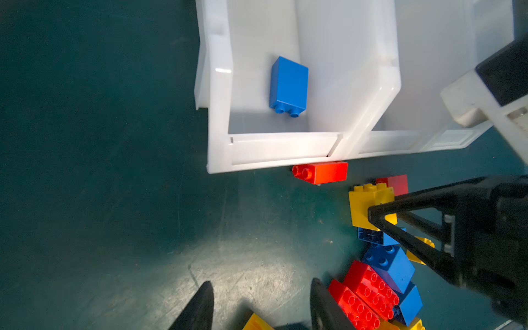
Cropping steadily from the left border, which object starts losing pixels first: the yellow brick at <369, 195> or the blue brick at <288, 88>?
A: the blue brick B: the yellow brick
A

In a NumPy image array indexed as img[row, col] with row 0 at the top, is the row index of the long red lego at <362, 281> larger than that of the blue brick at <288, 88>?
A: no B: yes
B

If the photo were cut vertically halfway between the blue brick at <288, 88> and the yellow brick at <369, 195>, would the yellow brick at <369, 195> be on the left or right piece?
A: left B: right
B

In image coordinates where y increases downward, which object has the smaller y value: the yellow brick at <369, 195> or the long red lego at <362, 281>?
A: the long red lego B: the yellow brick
B

